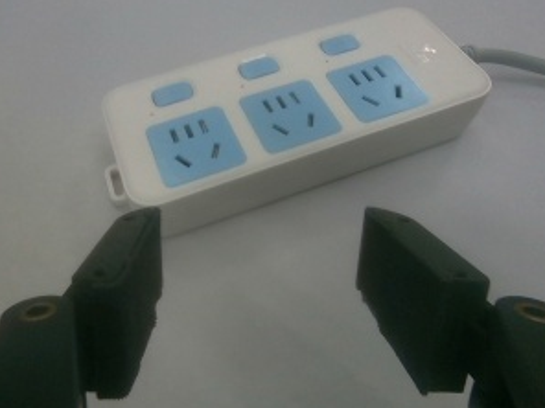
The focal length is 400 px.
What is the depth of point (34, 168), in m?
0.198
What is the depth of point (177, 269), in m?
0.167
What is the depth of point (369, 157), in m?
0.177
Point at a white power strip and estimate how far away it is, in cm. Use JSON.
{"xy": [242, 129], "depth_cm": 16.5}
